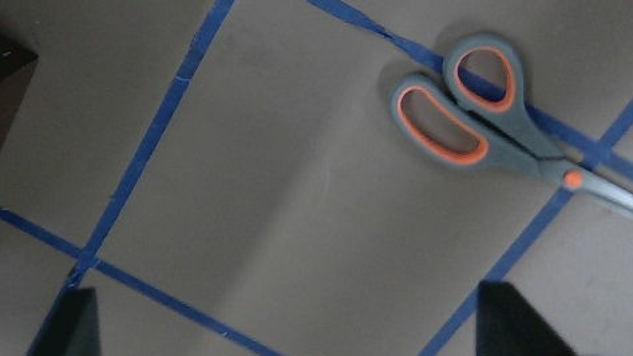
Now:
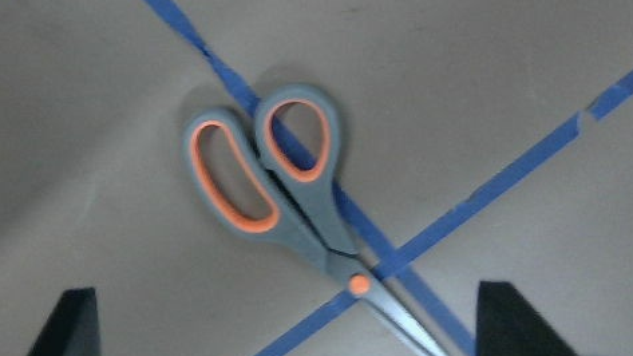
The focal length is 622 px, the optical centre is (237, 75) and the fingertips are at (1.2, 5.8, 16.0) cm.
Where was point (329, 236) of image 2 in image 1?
[535, 148]
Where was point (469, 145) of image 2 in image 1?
out of view
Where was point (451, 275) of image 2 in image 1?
out of view
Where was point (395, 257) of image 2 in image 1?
[597, 148]
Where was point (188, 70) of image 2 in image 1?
[375, 53]
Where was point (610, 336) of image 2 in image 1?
out of view
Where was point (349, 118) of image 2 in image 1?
[524, 48]
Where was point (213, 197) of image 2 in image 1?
[428, 146]
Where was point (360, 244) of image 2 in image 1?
[563, 146]
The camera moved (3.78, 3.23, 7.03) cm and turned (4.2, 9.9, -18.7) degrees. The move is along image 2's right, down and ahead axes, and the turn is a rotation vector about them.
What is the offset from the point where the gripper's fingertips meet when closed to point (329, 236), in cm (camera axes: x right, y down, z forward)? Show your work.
Same point in image 1: (535, 148)
Lens distortion: small
With the camera's turn undone = (535, 148) rotated by (-4.2, -9.9, 18.7) degrees = (374, 259)
Disparity in x = 374 − 329 = 45 px
Pixels from centre = 374 − 237 = 137 px
Depth = (focal length × move right − pixels from centre × move ahead) / disparity = (622 × 3.78 − 137 × 7.03) / 45 = (2351.16 − 963.11) / 45 = 1388.05 / 45 = 30.8 cm
Right of the camera = (x − centre x) × depth / focal length = (329 − 237) × 30.8 / 622 = 4.6 cm
Down from the camera = (y − centre y) × depth / focal length = (236 − 75) × 30.8 / 622 = 8.0 cm
From the fingertips = (right, down, depth) − fingertips = (4.6, 8.0, 30.8) − (1.2, 5.8, 16.0) = (3.4, 2.2, 14.8) cm
Is that point where the fingertips would close? no
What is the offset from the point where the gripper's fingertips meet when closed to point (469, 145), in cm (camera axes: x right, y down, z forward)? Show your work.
Same point in image 1: out of view, so can't triangulate
Depth by eye ≈ 30.1 cm
Right of the camera = (x − centre x) × depth / focal length = (469 − 237) × 30.1 / 622 = 11.2 cm
Down from the camera = (y − centre y) × depth / focal length = (145 − 75) × 30.1 / 622 = 3.4 cm
From the fingertips = (right, down, depth) − fingertips = (11.2, 3.4, 30.1) − (1.2, 5.8, 16.0) = (10.0, -2.4, 14.1) cm
Is that point where the fingertips would close? no
